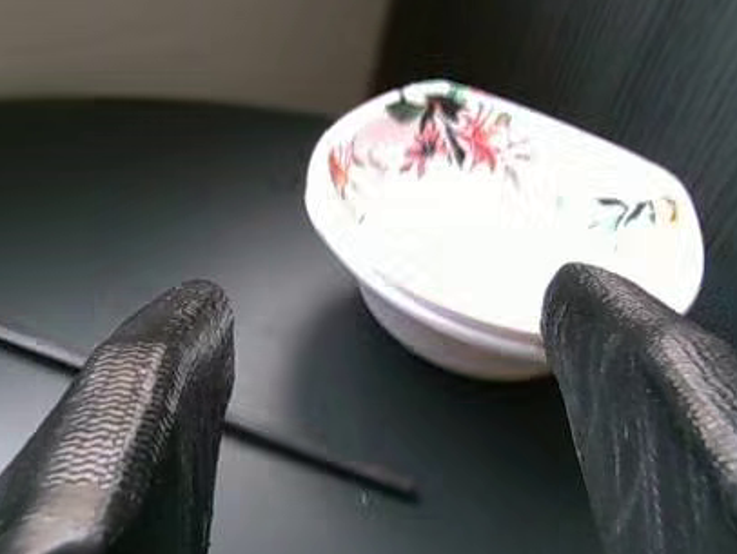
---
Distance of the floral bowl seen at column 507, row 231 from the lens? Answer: Around 12.2 in.
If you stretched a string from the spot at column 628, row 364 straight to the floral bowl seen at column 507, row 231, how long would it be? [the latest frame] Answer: Around 9.3 in, point to point.
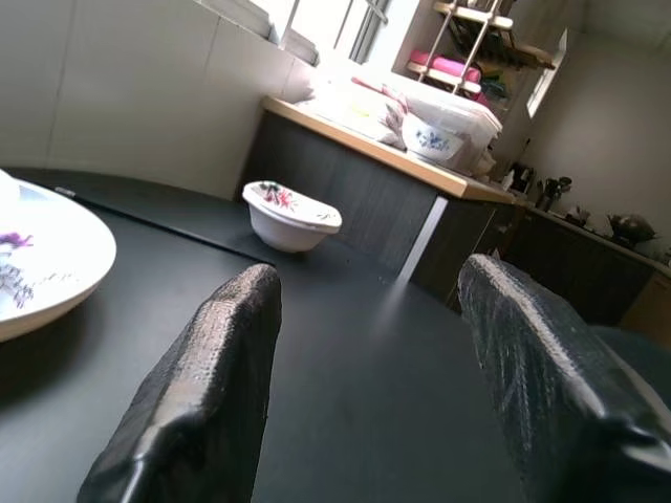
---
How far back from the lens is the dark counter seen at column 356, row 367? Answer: It's about 14.5 in away.
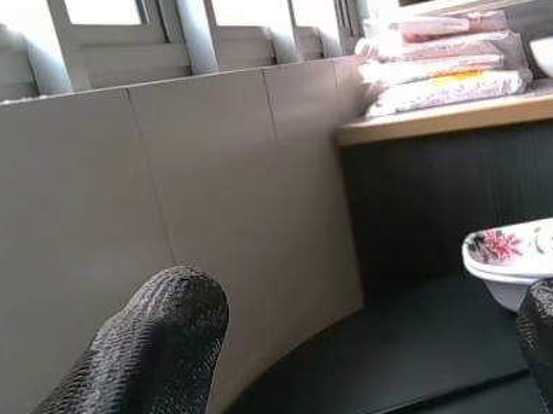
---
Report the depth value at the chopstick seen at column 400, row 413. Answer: I'd estimate 15.3 in.
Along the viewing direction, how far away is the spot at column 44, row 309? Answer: The camera is 12.7 in from the spot at column 44, row 309.
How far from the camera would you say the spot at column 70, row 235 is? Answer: Looks like 13.6 in.
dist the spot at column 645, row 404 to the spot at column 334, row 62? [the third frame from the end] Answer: About 19.6 in, straight-line.
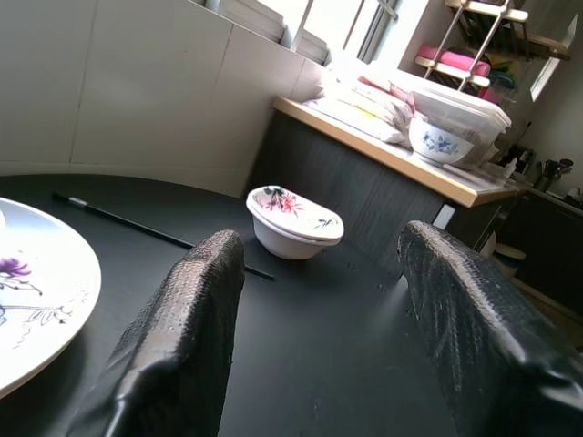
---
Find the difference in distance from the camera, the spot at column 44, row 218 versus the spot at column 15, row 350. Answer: Approximately 3.3 in.
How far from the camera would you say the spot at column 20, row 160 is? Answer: Depth: 17.4 in.
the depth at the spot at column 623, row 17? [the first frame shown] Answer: 15.7 in from the camera.
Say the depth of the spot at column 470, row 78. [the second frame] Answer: It's 43.9 in away.
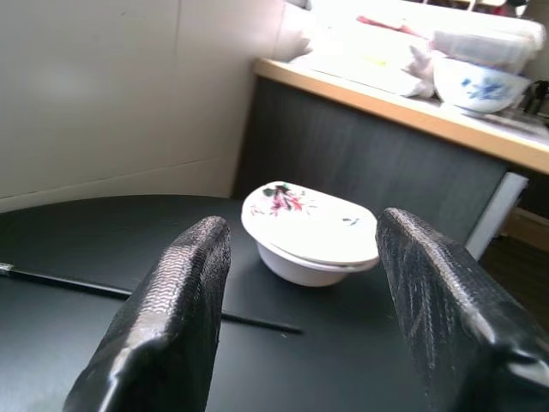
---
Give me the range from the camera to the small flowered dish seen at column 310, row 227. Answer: Roughly 15.5 in from the viewpoint.
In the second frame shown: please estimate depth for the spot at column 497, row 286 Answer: Somewhere near 3.3 in.
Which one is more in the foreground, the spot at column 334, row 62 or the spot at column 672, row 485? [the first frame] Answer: Closer: the spot at column 672, row 485
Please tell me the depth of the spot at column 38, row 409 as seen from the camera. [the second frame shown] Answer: The camera is 8.4 in from the spot at column 38, row 409.
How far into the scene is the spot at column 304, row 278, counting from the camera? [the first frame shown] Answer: Roughly 11.6 in from the viewpoint.
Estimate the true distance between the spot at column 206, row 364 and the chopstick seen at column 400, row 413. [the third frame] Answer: They're about 13.2 in apart.
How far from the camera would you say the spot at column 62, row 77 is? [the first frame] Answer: Estimated at 15.3 in.
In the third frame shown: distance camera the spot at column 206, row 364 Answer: The camera is 3.6 in from the spot at column 206, row 364.
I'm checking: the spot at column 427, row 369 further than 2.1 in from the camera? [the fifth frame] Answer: yes
